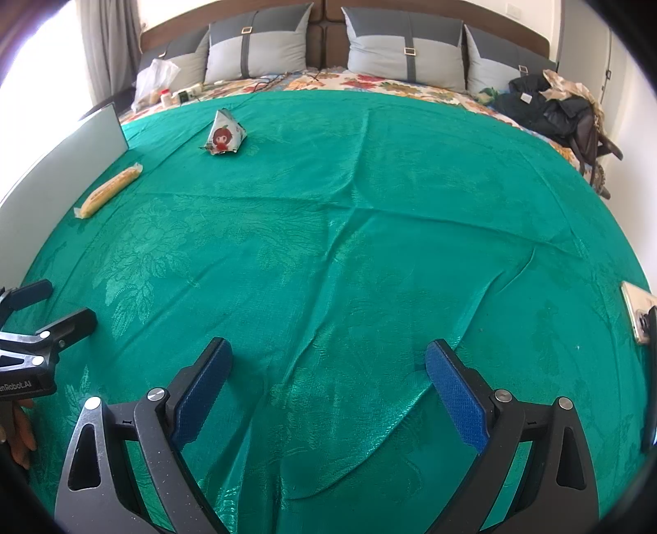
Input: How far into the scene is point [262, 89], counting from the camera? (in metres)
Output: 0.694 metres.
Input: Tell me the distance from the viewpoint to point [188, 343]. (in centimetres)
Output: 11.4 centimetres.
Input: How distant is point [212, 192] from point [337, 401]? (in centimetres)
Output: 18.3 centimetres.
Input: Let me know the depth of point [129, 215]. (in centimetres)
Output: 18.4 centimetres.
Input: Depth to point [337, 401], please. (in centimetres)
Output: 9.8 centimetres.
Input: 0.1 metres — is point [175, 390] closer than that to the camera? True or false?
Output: True.
